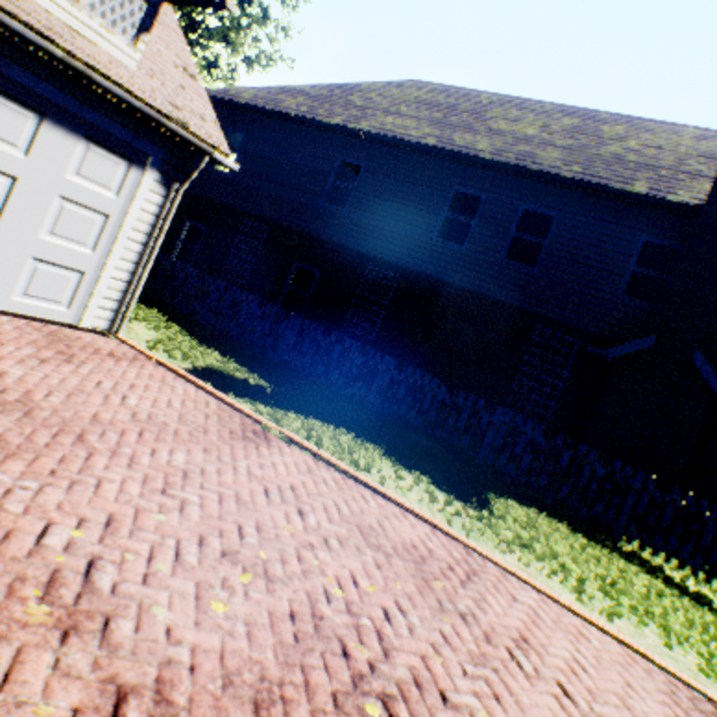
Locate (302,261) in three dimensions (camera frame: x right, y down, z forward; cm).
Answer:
(-170, -305, 1787)

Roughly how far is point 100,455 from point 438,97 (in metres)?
19.2

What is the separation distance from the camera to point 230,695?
3191 mm

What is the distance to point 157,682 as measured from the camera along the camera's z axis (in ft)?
10.0

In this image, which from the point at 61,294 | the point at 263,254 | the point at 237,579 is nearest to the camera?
the point at 237,579

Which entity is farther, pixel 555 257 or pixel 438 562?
pixel 555 257

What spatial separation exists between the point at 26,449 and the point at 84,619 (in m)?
2.02

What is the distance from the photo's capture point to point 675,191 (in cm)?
1356

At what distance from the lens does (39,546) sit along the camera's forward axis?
368 centimetres

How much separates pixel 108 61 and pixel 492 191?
10.3 meters

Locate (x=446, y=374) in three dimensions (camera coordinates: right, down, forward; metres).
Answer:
(2.29, 0.32, 15.39)

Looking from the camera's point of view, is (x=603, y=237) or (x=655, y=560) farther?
(x=603, y=237)

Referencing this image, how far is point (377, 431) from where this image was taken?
10.7m

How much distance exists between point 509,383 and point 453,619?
10.0 metres

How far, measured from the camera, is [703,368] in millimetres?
12148

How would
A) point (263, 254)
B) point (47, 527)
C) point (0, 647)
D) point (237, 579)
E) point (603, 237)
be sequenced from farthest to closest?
point (263, 254) → point (603, 237) → point (237, 579) → point (47, 527) → point (0, 647)

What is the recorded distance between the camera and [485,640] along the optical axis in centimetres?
507

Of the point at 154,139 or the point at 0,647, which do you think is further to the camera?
the point at 154,139

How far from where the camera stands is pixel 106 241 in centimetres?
897

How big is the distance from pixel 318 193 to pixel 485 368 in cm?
756

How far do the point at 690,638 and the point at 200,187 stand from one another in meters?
18.4

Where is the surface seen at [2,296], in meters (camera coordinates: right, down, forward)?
(-4.82, -0.88, 8.06)

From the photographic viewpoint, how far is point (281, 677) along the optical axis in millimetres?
3502
